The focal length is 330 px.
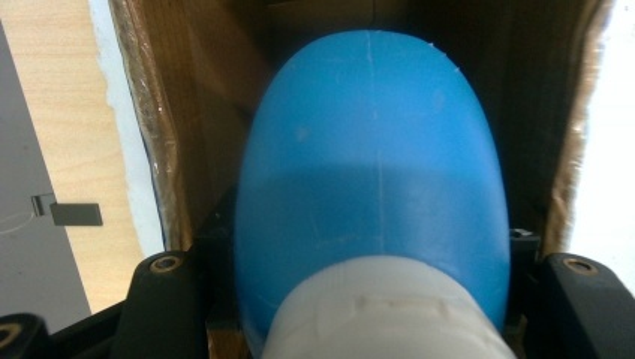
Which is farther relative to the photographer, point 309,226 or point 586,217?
point 586,217

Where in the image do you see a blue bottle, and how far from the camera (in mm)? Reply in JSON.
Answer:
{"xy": [375, 150], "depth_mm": 67}

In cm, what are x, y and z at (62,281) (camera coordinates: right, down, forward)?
(-87.2, 34.8, 109.8)

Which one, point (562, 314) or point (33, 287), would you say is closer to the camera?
point (562, 314)

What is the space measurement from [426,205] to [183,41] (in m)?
0.076

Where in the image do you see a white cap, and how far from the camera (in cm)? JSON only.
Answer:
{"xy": [381, 314], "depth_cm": 5.1}

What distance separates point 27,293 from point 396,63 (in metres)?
1.523

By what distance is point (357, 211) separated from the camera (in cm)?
6.5

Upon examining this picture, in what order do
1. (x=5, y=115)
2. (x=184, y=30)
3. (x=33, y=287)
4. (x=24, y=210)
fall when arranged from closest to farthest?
1. (x=184, y=30)
2. (x=5, y=115)
3. (x=24, y=210)
4. (x=33, y=287)

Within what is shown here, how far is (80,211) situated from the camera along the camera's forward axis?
11.41 inches

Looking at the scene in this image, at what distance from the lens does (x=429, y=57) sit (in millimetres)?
76

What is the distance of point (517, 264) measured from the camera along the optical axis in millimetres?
74

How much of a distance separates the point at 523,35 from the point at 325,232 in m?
0.073

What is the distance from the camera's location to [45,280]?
43.32 inches

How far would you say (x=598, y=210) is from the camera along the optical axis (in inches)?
9.44

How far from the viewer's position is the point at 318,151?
2.69 inches

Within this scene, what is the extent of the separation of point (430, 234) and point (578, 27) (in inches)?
2.07

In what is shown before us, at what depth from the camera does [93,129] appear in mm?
265

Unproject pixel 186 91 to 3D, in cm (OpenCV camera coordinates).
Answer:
(-3.6, -2.4, 8.9)

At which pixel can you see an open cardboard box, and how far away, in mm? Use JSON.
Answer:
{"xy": [195, 112], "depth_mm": 94}
